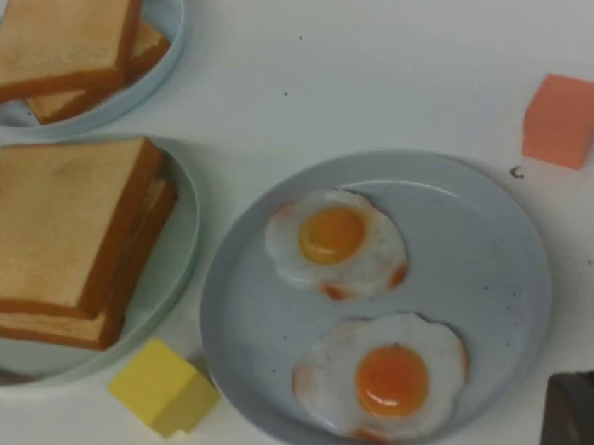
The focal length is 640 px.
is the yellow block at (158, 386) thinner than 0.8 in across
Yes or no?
No
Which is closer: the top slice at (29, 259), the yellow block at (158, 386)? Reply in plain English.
In the depth comparison of the top slice at (29, 259) and the yellow block at (158, 386), the closer one is the yellow block.
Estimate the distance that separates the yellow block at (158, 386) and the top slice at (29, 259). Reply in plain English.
Going straight from the yellow block at (158, 386) to the top slice at (29, 259) covers 4.6 in.
